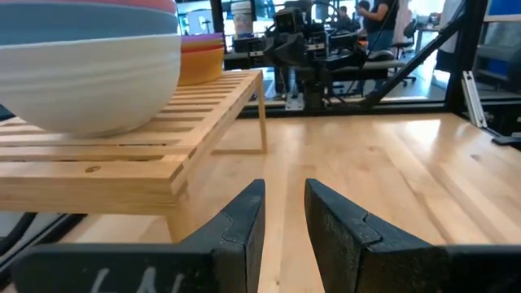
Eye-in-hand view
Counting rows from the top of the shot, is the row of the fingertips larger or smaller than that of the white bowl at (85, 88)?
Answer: larger
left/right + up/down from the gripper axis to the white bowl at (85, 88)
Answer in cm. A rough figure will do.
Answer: 12 cm left, then 4 cm up
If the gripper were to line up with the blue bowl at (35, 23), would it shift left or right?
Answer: left
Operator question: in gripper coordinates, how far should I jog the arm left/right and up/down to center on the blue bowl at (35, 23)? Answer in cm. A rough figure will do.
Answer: 13 cm left, then 7 cm up
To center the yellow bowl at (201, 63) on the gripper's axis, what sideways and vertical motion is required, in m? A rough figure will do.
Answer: 0.10 m left, then 0.04 m up
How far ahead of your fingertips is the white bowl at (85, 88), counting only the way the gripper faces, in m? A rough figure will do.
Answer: 0.07 m
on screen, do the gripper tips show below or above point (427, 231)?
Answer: above
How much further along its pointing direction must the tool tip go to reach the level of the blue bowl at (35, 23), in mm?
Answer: 60 mm
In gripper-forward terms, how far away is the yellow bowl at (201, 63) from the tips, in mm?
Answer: 307 mm
